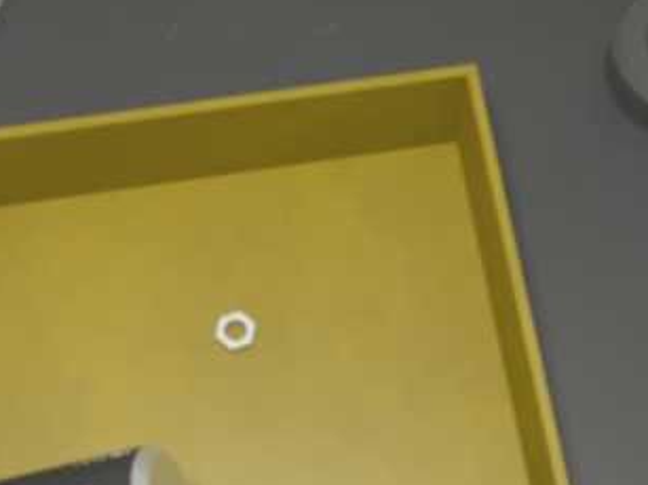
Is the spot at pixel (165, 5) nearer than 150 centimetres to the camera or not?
yes
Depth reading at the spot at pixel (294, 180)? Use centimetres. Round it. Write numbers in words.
eighty-four centimetres
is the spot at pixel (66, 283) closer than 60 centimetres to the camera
no
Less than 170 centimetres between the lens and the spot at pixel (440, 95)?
yes
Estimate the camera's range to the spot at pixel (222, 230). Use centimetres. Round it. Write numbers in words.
eighty-three centimetres
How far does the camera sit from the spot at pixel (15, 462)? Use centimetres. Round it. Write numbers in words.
seventy-nine centimetres
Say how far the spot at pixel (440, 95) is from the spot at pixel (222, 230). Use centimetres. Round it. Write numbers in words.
twelve centimetres
